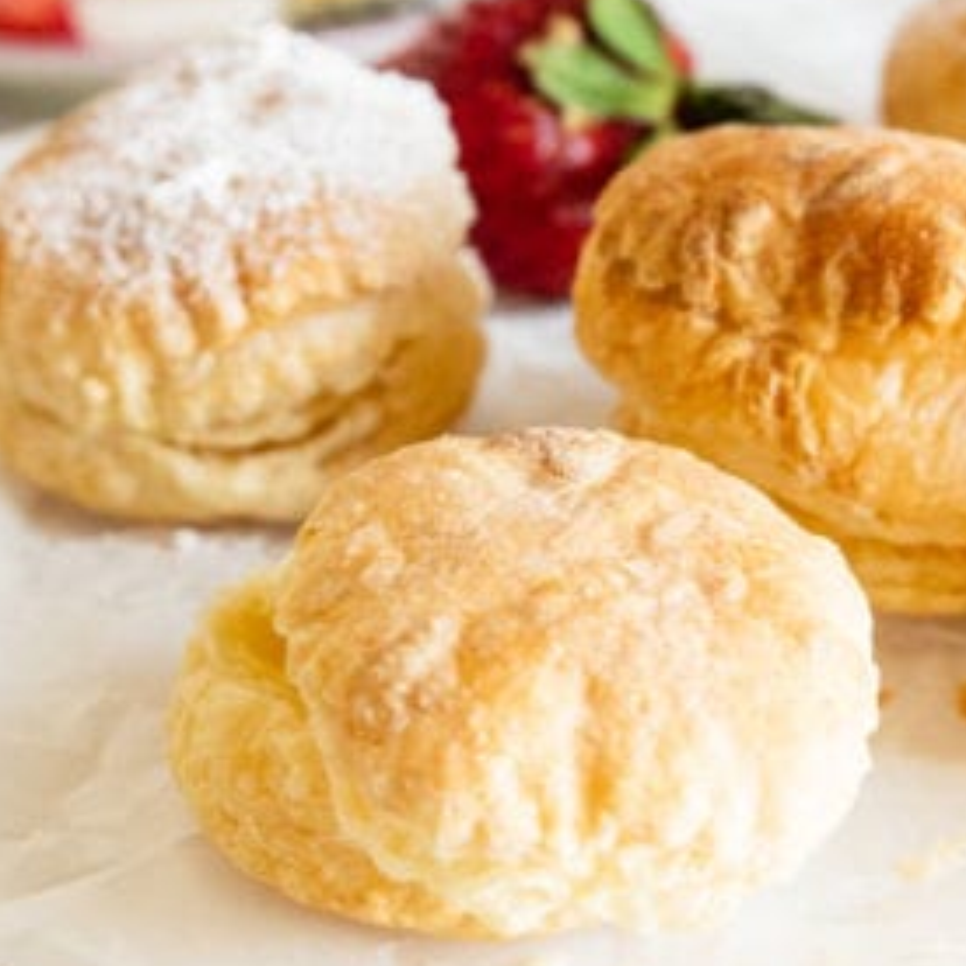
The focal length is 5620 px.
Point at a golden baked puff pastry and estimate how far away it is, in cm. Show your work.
Position in the image: (530, 691)
Edge pixels: (173, 726), (869, 663)
Size in pixels = √((869 - 173)² + (726 - 663)²) = 699 px
Real size ≈ 6.8 cm
Distance from the camera = focal length × real size / size in pixels = 5620 × 6.8 / 699 = 54.7 cm
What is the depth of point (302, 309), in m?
0.64
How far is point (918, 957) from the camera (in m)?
0.56
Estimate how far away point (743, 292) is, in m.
0.61
